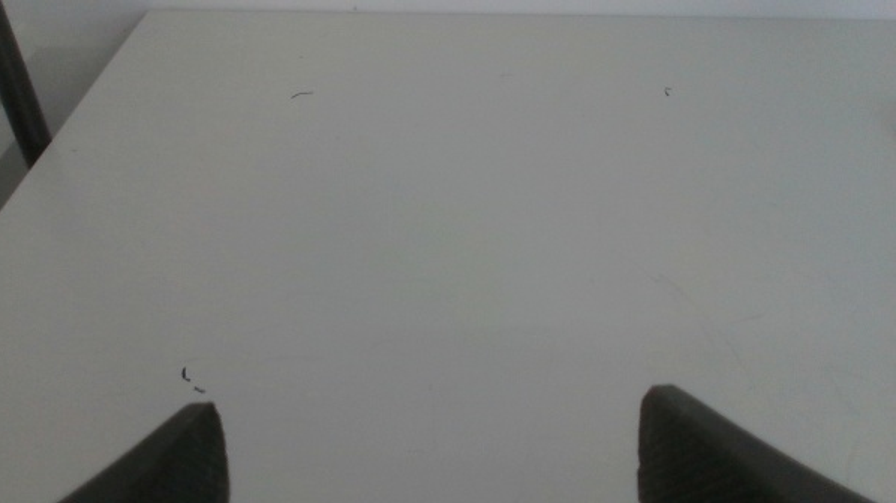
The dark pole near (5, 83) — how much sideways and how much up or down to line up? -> Left by 9.1 inches, then up by 1.3 inches
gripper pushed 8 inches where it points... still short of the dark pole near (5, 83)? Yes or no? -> Yes
